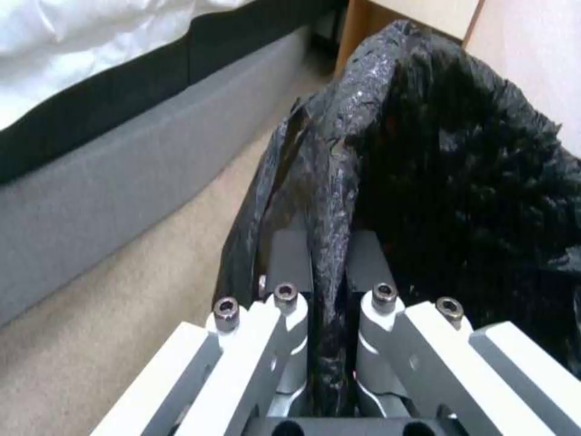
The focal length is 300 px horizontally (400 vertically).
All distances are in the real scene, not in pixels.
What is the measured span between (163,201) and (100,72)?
0.26 meters

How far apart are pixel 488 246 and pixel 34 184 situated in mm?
527

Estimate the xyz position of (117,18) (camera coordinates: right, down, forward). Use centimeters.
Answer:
(-22.3, -19.4, 37.3)

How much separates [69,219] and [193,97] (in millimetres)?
277

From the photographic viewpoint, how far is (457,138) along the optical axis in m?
0.18

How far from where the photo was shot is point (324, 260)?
0.337 feet

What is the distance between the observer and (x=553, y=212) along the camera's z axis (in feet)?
0.64

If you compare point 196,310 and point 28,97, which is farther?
point 196,310

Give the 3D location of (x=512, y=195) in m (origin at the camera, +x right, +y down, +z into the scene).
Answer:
(0.148, -0.013, 0.199)

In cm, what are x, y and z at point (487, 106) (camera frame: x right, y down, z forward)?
(11.3, -5.0, 17.1)

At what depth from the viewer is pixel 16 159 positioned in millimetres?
365

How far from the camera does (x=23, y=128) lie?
0.36m

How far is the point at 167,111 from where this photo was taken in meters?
0.55

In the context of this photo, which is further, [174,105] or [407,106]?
[174,105]

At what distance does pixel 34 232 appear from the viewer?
42.3 centimetres

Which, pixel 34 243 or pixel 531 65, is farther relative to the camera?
pixel 531 65

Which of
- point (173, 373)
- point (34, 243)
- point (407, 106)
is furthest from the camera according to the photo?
point (34, 243)

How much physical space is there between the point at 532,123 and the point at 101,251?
0.61m

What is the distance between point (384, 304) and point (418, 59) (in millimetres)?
97

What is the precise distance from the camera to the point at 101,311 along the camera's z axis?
0.50 meters

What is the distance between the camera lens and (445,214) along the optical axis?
8.22 inches

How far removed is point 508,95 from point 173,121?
536mm

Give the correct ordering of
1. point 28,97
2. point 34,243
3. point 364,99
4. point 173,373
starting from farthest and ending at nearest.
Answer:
point 34,243, point 28,97, point 364,99, point 173,373
